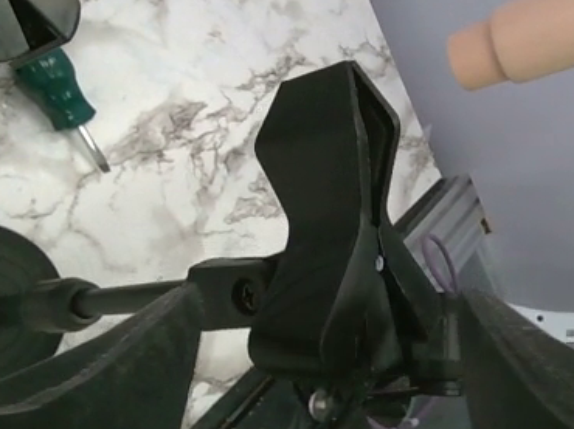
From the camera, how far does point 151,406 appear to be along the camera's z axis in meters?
0.114

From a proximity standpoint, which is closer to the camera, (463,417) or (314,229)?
(314,229)

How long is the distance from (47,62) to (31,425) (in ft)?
1.209

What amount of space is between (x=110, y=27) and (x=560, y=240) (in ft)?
1.943

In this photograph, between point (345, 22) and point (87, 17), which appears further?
point (345, 22)

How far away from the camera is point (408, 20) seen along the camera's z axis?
73.4 cm

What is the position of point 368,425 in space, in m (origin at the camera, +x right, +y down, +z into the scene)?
(0.082, 0.211, 0.598)

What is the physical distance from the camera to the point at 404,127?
0.722 metres

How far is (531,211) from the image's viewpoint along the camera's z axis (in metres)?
0.763

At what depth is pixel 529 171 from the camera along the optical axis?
0.737 m

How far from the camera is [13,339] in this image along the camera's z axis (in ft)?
1.246

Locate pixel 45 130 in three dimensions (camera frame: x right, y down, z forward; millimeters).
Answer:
(-159, -56, 427)

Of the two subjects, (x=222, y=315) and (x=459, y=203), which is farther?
(x=459, y=203)

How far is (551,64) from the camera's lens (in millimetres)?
216

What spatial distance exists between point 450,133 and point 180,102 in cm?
40.5

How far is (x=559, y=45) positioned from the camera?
208 millimetres

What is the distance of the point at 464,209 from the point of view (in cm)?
79.1

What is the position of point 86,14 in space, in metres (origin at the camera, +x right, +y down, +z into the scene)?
(-0.143, -0.144, 0.460)

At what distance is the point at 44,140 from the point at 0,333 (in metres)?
0.130

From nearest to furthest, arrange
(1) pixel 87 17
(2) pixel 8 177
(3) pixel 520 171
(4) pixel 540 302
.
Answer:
1. (2) pixel 8 177
2. (1) pixel 87 17
3. (3) pixel 520 171
4. (4) pixel 540 302

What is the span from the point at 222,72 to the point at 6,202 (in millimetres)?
216

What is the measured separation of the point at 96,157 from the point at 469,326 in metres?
0.360

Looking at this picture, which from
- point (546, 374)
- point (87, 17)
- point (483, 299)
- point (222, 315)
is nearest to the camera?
point (546, 374)
